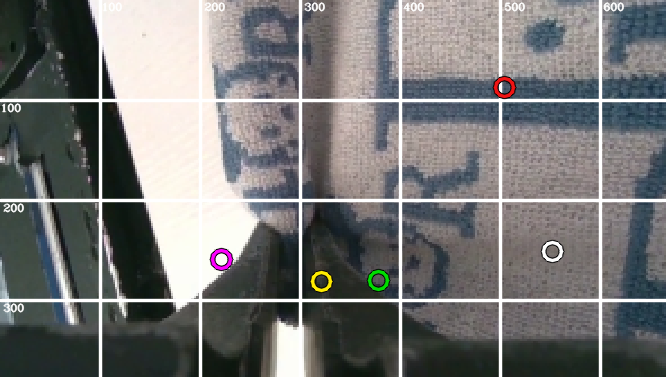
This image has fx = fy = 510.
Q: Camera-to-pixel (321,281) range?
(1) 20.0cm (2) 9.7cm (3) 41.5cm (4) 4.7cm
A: 2
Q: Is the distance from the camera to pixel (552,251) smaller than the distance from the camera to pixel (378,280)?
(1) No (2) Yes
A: 2
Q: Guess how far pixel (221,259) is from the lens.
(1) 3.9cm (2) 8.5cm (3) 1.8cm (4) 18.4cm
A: 4
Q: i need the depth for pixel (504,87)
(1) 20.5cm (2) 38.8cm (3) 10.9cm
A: 3
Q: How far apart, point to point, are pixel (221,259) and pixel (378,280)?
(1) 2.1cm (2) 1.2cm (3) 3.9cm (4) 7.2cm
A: 4
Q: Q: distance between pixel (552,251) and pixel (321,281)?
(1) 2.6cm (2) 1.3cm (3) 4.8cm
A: 3
